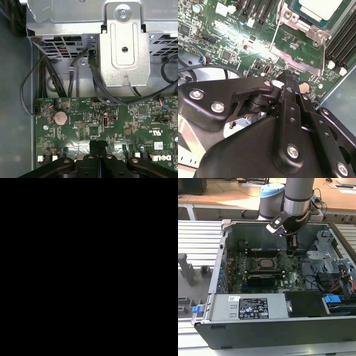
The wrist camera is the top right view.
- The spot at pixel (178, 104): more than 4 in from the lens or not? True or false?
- False.
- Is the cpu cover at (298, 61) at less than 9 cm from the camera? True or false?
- False.
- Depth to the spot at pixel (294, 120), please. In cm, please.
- 8.2 cm.
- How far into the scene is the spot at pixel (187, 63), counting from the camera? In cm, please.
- 23.5 cm.
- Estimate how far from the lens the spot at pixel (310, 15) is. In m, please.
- 0.165 m.
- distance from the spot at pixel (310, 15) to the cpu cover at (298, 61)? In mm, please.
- 62 mm.
